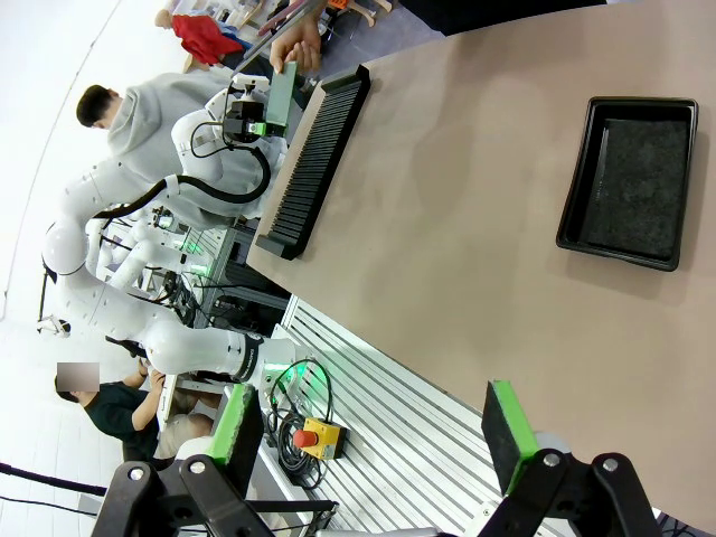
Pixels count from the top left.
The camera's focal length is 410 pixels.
- Does the spot at [474, 105] sit beyond the 30cm mark from the camera? (yes/no)
- Yes
- Depth of the spot at [463, 93] from the viewer, in centimeters? Answer in a sentence.
- The distance from the camera to the spot at [463, 93] comes out to 61cm.
- Relative to the camera, is the spot at [685, 172] farther off than the spot at [625, 216]? (yes/no)
- No
- Report the depth value at the spot at [539, 99]. Report lengths in centimeters. Answer in a sentence.
- The depth of the spot at [539, 99] is 48cm.
- Need depth of the spot at [499, 150] from the camera. Report lengths in centimeters. Answer in a sentence.
- The spot at [499, 150] appears at a camera distance of 52cm.
- I'd like the distance from the camera to the spot at [282, 404]. Report lengths in centimeters. Answer in a sentence.
- By my estimate, the spot at [282, 404] is 101cm from the camera.
